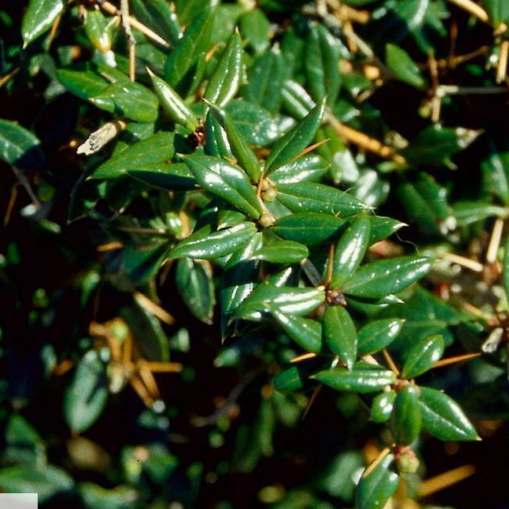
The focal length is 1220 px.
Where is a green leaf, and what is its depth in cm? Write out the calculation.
Location: (109, 90)
Edge pixels: (59, 68), (158, 112)
Apparent size = sqrt((158 - 59)^2 + (112 - 68)^2) = 108 px
Actual size ≈ 2.4 cm
Depth = focal length * actual size / apparent size = 1220 * 2.4 / 108 = 27.1 cm
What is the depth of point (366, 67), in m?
0.340
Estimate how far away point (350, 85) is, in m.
0.324
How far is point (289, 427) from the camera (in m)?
0.395
